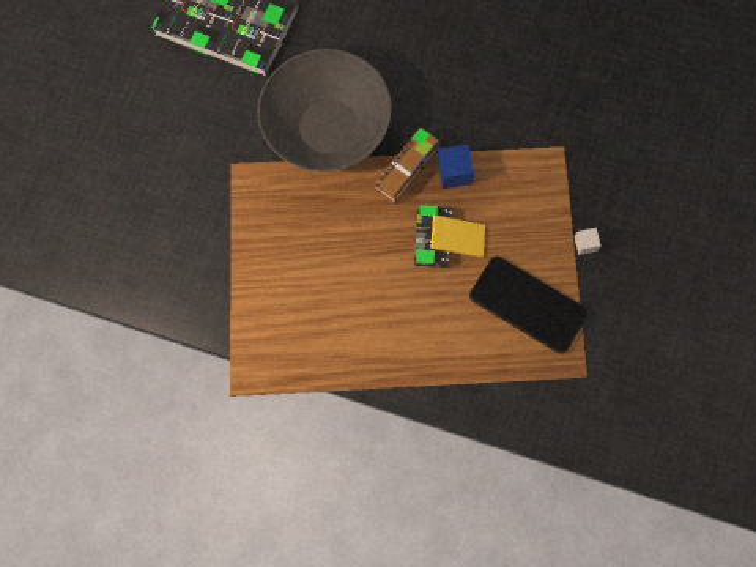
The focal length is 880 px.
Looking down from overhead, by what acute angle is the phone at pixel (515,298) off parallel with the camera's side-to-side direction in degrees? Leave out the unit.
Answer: 33
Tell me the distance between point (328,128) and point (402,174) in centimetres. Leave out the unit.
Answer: 13.3
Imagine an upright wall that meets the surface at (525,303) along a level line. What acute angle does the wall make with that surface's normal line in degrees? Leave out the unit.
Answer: 0
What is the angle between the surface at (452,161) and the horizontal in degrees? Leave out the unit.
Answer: 0
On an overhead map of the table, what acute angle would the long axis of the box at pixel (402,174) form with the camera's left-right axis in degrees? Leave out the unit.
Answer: 52
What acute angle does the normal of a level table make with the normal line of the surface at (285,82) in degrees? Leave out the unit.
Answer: 52
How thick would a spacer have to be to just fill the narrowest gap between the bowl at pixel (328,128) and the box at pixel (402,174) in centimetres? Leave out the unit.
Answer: 2.9
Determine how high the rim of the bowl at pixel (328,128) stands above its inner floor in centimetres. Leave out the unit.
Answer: 5.2
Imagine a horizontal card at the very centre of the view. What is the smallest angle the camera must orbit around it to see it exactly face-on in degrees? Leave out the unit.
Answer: 15
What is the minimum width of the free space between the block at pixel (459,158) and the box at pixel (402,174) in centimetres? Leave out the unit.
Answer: 0.8
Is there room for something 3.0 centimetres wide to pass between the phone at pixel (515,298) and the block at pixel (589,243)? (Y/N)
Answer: Y
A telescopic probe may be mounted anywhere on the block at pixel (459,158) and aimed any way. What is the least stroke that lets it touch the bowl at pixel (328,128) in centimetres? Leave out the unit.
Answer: 7.1
